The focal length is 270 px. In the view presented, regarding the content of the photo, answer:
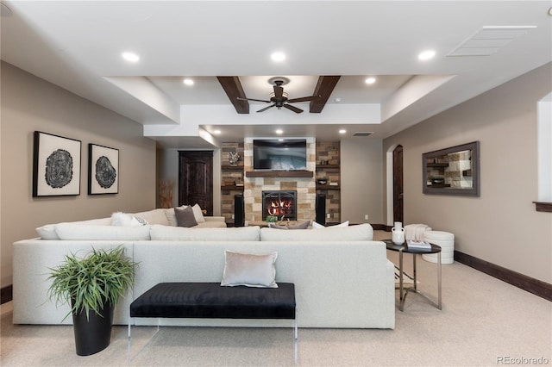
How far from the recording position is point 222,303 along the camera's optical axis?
73.1 inches

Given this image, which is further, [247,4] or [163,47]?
[163,47]

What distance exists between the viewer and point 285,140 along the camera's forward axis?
688cm

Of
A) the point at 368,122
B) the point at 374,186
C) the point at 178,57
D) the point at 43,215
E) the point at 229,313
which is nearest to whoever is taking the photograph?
the point at 229,313

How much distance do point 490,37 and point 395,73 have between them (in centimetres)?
93

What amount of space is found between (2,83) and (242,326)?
3.39m

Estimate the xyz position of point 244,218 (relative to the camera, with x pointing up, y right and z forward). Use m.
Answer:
(-0.91, -0.82, 7.02)

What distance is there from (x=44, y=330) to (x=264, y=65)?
3126 millimetres

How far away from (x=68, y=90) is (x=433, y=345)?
4.92m

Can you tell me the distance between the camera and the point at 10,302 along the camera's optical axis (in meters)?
2.80

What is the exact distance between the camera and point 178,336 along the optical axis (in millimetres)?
2168

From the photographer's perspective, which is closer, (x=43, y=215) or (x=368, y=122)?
(x=43, y=215)

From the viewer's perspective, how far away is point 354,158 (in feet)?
24.2

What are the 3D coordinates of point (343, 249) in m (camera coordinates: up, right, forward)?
(-0.55, 0.56, 2.24)

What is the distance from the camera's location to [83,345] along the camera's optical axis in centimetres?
192

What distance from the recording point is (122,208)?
16.1ft

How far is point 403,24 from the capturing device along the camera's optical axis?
7.09 ft

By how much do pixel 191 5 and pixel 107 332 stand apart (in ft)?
8.08

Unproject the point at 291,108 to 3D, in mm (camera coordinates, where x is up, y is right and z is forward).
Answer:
(1232, 246, 4426)

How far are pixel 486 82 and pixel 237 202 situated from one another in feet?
17.5

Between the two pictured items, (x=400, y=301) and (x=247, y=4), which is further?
(x=400, y=301)

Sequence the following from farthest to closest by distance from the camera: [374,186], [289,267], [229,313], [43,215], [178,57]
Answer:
[374,186] → [43,215] → [178,57] → [289,267] → [229,313]

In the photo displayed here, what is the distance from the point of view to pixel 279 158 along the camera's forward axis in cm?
689
